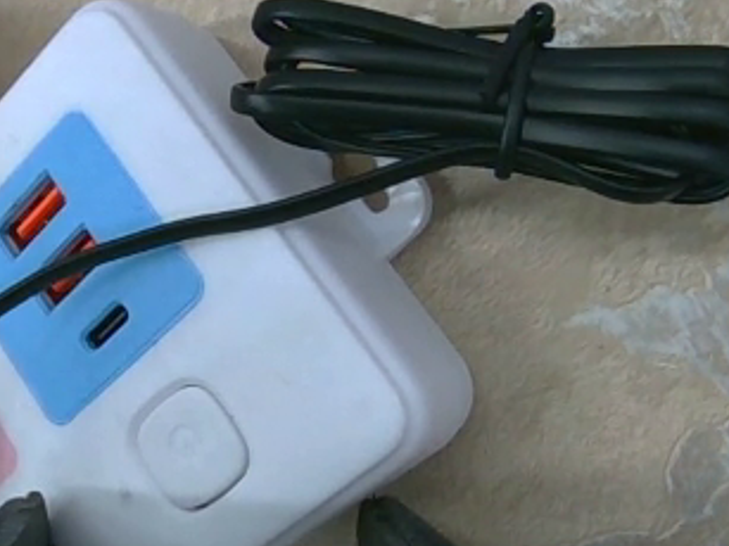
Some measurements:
The image puts point (616, 262) at a depth of 14.9 cm.
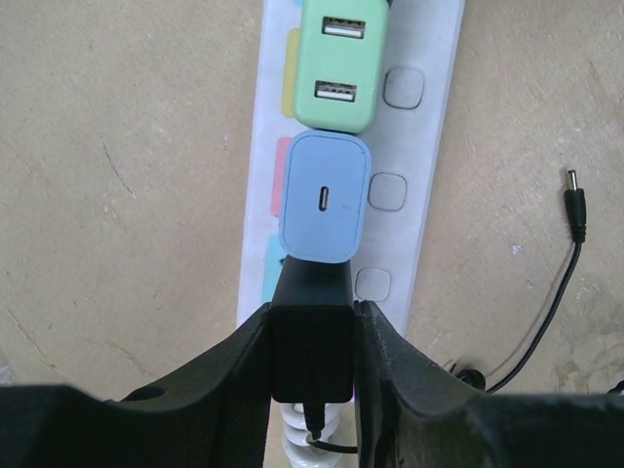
The image puts point (182, 280) at a depth of 22.8 cm.
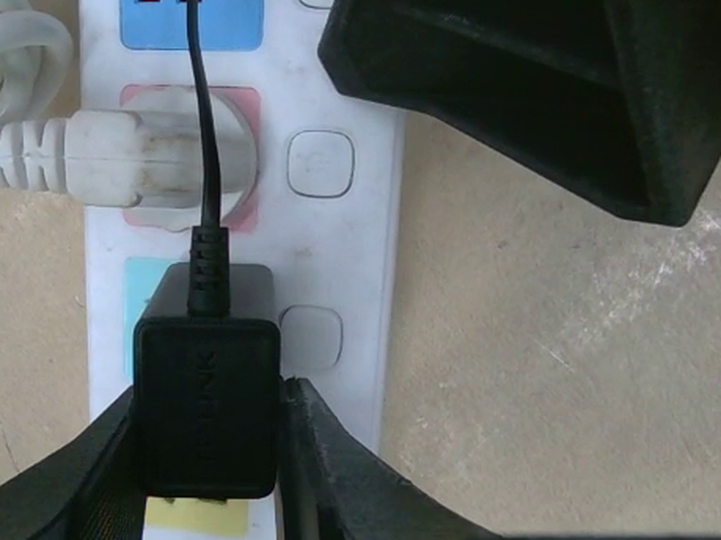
The image puts point (324, 162) at a depth of 15.5 cm.
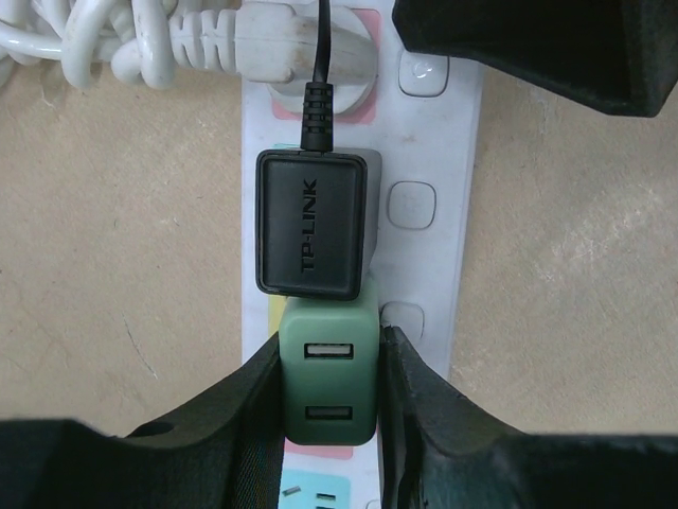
The image puts point (216, 405) at a depth of 8.7 cm.
